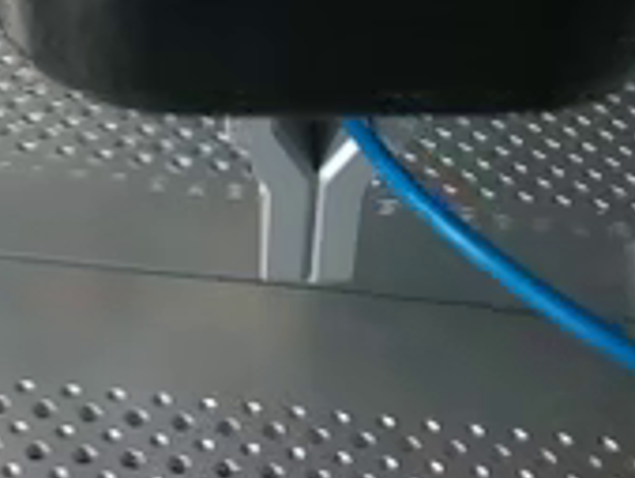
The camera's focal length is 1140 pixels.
the spot at pixel x=471, y=257 distance from viewpoint:
22.8 inches
proximity winner the spot at pixel x=625, y=223 vs the spot at pixel x=39, y=457:
the spot at pixel x=39, y=457
the spot at pixel x=88, y=355 depth value:
20.1 inches
the spot at pixel x=61, y=393 vs the spot at pixel x=580, y=163 farther:
the spot at pixel x=580, y=163
distance from camera to the spot at pixel x=137, y=299:
21.0 inches
